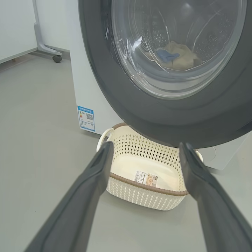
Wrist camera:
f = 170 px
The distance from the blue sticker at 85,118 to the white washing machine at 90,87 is 14 cm.
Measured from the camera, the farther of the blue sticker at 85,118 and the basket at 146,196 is the blue sticker.
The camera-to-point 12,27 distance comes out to 99 cm.
